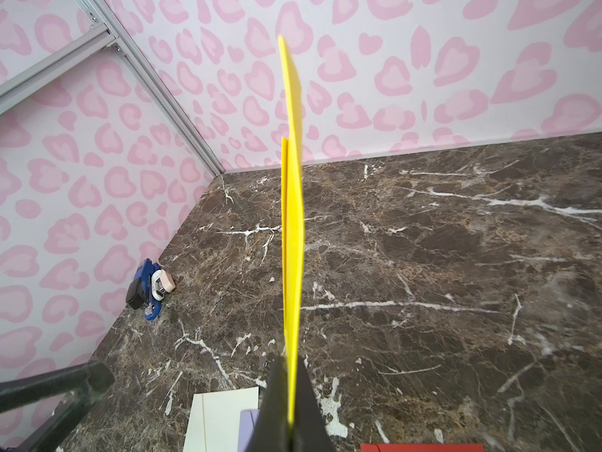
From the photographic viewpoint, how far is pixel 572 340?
0.857ft

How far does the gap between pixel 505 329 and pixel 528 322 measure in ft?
0.072

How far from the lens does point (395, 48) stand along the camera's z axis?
0.416 m

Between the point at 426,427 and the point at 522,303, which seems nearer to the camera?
the point at 426,427

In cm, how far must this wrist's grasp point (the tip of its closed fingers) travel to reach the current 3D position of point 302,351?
27.7

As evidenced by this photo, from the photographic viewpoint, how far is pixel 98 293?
561mm

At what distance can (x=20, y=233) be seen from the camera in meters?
0.452

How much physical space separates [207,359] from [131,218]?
40.8 centimetres

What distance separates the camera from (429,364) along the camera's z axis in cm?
29.1

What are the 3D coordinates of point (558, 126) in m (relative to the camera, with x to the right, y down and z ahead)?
(0.408, -0.147, 0.427)

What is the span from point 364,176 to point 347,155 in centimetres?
9.0

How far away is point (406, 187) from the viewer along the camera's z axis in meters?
0.455

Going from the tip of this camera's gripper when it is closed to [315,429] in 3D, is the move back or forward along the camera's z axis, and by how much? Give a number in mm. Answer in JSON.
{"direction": "back", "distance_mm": 33}

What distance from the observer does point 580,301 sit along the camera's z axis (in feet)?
0.909

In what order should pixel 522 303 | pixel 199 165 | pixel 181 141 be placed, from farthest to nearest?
pixel 199 165 → pixel 181 141 → pixel 522 303

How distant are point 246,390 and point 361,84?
19.99 inches

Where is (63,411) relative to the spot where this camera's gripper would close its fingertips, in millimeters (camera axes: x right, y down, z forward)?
(-115, 36, 25)

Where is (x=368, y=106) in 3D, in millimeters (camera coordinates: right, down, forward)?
(128, -216, 497)

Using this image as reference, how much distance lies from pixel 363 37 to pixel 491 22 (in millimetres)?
171

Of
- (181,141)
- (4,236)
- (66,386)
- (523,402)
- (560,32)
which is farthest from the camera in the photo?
(181,141)

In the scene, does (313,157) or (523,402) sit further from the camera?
(313,157)

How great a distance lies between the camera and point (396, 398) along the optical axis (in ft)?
0.928

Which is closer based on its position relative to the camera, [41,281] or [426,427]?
[426,427]

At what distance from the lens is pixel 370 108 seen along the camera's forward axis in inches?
19.68

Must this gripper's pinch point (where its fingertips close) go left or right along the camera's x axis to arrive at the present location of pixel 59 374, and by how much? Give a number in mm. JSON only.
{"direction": "left", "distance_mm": 107}

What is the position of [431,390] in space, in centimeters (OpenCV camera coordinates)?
(13.7, 16.3, 27.6)

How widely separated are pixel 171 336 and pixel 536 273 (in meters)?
0.553
